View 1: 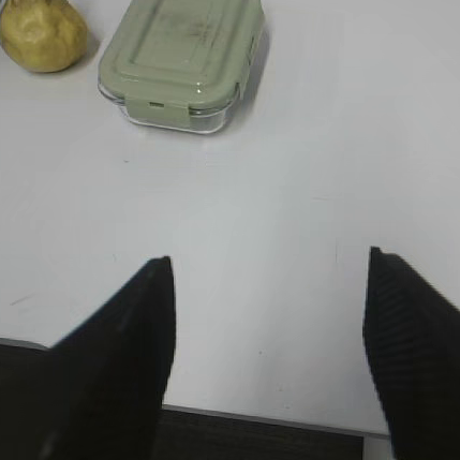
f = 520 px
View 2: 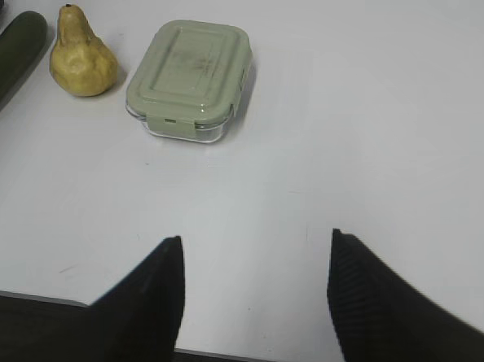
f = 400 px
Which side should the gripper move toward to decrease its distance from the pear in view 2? Left
